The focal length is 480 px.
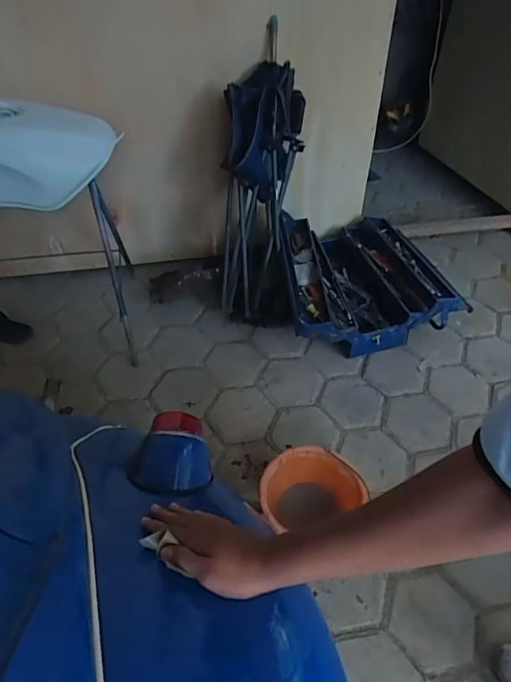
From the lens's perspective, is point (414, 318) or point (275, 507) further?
point (414, 318)

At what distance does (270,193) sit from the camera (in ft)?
5.076

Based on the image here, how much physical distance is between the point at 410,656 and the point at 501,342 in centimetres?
106.4

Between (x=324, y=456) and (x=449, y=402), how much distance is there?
539 millimetres

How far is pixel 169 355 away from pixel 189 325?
159mm

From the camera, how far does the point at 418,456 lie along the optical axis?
135.0 cm

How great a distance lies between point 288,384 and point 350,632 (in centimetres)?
69.6

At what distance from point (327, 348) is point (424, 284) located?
414 millimetres

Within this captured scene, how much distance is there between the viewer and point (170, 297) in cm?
164.9

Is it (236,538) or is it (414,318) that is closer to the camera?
(236,538)

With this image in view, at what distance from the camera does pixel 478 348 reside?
1.659 m

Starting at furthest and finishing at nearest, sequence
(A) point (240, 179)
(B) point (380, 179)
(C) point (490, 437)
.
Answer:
(B) point (380, 179), (A) point (240, 179), (C) point (490, 437)

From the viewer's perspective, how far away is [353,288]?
169.3cm

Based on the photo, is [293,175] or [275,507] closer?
[275,507]

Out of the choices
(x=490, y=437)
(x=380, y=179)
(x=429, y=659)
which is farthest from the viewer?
(x=380, y=179)

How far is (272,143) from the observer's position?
55.86 inches

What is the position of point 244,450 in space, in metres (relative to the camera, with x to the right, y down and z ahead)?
(-0.031, 0.314, 1.372)

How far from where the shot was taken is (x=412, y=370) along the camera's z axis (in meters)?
1.589

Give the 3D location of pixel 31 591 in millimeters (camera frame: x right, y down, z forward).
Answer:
(-165, 184, 352)

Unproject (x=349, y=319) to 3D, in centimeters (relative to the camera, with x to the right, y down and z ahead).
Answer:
(30.2, -7.0, 154.5)

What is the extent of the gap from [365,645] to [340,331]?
82.5 cm

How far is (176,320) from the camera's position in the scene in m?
1.721

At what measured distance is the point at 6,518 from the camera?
0.434 m
